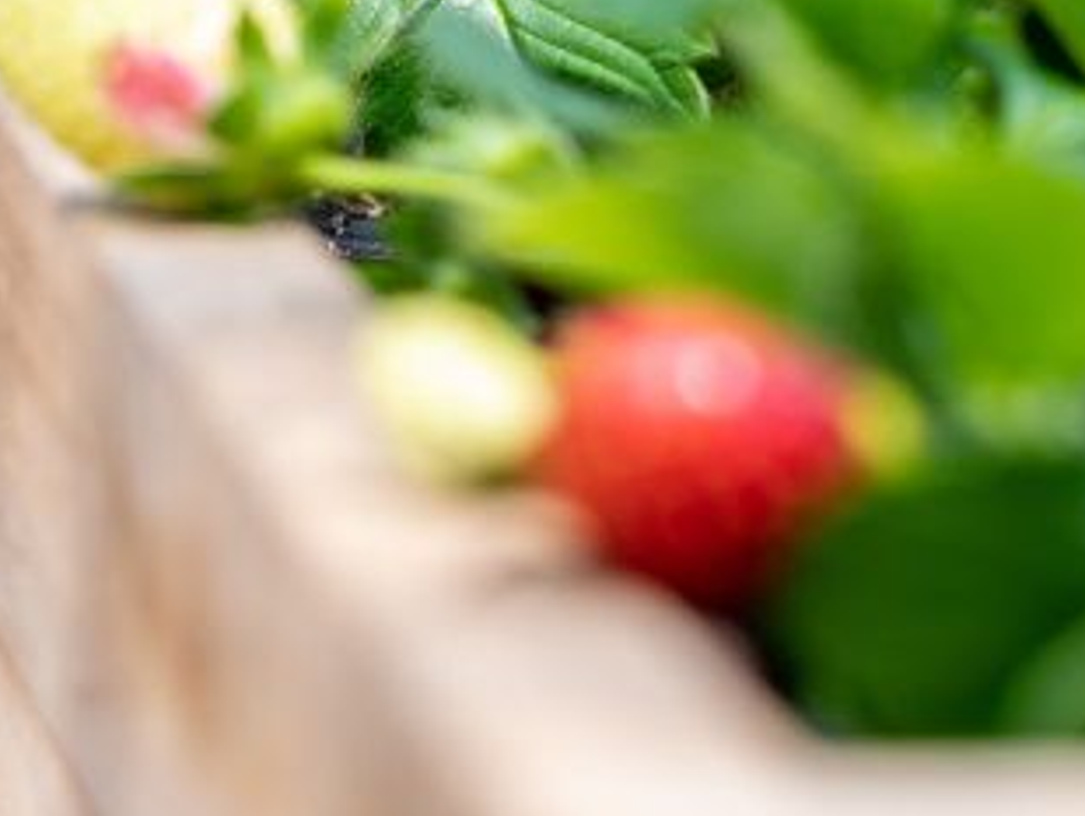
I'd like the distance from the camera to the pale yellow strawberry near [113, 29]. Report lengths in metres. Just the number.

0.517

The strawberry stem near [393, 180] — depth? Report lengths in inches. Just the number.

19.0

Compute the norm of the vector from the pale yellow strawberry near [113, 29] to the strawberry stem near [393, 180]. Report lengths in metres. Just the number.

0.043

